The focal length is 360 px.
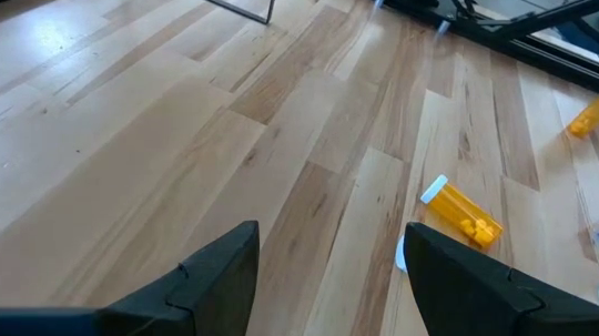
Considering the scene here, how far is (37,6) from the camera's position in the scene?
348 millimetres

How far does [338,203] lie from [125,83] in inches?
8.04

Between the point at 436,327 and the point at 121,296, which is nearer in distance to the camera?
the point at 436,327

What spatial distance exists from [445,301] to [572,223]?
1.080ft

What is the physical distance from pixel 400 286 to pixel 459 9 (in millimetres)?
477

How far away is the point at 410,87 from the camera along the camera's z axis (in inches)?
16.46

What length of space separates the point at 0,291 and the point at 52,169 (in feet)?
0.269

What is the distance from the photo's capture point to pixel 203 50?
365 mm

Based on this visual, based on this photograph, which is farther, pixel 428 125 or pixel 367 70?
pixel 367 70

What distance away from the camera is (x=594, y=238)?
12.45 inches

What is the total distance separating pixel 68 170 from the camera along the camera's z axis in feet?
0.786

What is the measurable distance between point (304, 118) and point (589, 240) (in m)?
0.281

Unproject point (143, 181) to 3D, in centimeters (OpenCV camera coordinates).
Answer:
(-10.7, 0.9, 24.8)

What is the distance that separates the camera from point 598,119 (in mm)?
417

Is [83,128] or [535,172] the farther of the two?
[535,172]

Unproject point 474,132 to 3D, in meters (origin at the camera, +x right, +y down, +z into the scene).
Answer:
(0.189, -0.038, 0.385)

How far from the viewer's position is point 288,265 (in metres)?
0.233

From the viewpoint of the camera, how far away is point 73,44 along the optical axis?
1.058ft

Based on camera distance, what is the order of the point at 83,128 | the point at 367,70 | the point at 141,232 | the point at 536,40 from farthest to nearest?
the point at 536,40
the point at 367,70
the point at 83,128
the point at 141,232

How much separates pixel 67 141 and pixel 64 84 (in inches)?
2.50

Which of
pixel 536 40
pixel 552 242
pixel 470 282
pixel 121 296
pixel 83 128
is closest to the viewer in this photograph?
pixel 470 282

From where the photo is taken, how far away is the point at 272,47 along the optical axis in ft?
1.320

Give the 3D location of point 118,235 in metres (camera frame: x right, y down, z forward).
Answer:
(-0.111, 0.041, 0.219)
